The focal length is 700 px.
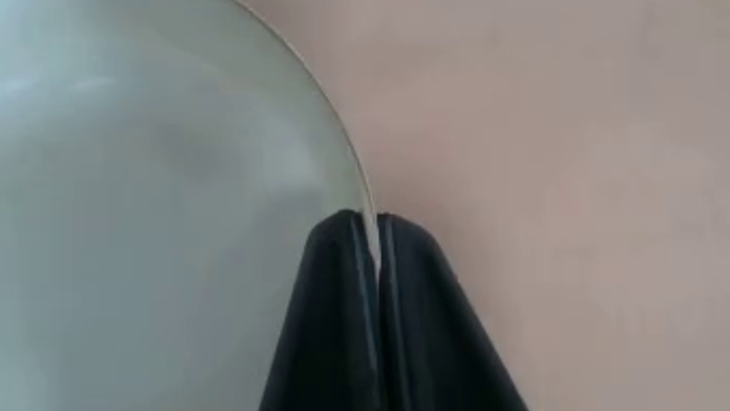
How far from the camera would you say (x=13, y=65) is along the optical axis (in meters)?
0.162

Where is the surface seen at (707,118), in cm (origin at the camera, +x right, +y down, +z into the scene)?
(9.8, -2.4, 21.0)

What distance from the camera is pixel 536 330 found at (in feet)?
0.621

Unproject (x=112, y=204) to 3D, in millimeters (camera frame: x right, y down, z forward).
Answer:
(-60, 0, 163)

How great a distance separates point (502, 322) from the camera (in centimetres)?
19.1

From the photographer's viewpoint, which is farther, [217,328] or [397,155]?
[397,155]

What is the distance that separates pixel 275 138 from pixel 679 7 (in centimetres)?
14.5

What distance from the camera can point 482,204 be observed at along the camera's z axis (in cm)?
20.6

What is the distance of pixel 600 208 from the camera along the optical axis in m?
0.202

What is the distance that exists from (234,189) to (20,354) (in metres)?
0.064

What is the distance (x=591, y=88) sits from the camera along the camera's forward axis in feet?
0.715

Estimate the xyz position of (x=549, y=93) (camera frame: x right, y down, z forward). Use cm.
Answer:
(5.5, -3.3, 21.9)

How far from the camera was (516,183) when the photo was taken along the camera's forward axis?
8.17 inches

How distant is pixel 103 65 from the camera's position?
0.532 feet

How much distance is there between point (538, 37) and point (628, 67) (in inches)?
1.12

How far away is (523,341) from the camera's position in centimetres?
18.9

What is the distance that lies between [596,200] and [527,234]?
22mm

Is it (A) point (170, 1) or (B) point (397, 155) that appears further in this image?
(B) point (397, 155)

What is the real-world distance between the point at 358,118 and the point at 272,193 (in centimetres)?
7.5

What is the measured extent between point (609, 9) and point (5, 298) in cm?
19.4

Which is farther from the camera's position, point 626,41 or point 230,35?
point 626,41
